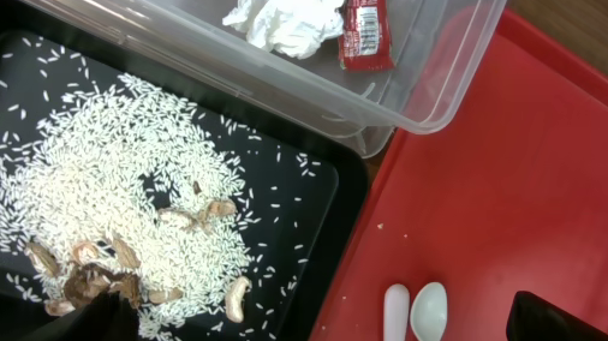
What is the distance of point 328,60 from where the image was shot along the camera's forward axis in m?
0.292

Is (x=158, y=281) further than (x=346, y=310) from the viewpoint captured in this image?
No

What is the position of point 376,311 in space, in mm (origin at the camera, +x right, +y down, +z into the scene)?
(59, 114, 311)

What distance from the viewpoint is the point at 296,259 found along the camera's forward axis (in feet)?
0.976

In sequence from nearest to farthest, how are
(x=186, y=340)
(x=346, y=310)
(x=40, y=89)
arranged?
(x=40, y=89)
(x=186, y=340)
(x=346, y=310)

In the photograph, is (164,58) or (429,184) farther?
(429,184)

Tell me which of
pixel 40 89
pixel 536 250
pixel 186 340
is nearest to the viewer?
pixel 40 89

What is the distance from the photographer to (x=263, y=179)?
11.47 inches

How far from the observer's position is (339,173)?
0.300 metres

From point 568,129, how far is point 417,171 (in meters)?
0.159

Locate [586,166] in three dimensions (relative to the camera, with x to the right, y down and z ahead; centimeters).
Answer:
(26.6, -0.4, 35.1)

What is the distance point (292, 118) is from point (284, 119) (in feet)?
0.071

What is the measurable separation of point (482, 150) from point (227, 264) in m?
0.230

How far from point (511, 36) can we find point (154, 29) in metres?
0.287

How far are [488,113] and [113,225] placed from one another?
0.307m

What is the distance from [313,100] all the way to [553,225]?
25.1 cm

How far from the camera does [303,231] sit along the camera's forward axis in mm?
298

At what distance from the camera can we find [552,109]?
1.123ft

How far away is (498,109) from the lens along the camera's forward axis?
331mm

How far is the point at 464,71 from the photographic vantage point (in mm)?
213

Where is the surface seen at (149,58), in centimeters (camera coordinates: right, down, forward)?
(-9.9, -7.2, 25.7)

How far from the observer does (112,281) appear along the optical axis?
0.264 meters

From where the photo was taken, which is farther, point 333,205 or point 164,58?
point 333,205
